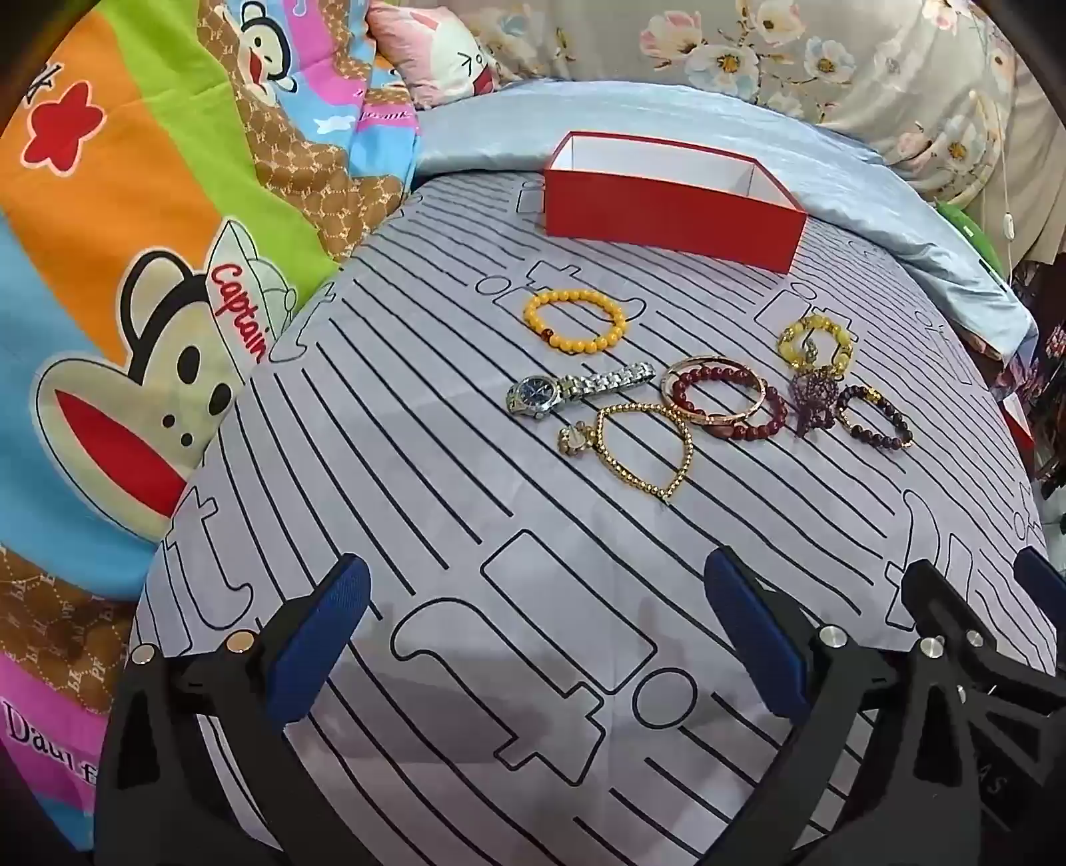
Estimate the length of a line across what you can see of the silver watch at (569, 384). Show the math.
Actual size: about 8.2 cm
Endpoints: (506, 406), (642, 361)
Size in the image = sqrt((642 - 506)^2 + (406 - 361)^2) = 143 px
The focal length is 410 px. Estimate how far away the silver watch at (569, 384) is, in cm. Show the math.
Depth = focal length * actual size / size in the image = 410 * 8.2 / 143 = 23.5 cm
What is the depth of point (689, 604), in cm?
15.1
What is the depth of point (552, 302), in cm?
27.5
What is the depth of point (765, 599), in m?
0.08
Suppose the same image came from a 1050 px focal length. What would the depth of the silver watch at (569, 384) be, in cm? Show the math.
Depth = focal length * actual size / size in the image = 1050 * 8.2 / 143 = 60.2 cm
